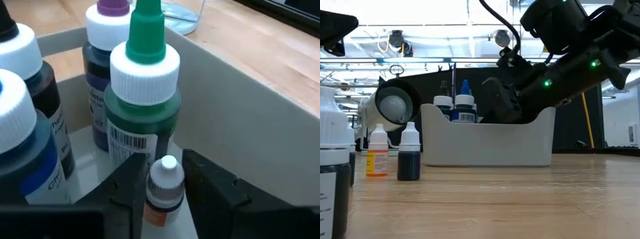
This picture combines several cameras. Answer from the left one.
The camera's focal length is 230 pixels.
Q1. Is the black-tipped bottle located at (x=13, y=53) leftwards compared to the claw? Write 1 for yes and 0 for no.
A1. 1

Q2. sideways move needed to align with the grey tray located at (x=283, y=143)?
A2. 0.059 meters right or so.

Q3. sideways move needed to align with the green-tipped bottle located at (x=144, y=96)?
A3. Looks like 0.009 meters left.

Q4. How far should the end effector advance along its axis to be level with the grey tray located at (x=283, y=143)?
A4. 0.006 meters ahead.

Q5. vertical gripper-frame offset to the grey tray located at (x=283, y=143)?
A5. About 0.004 meters up.

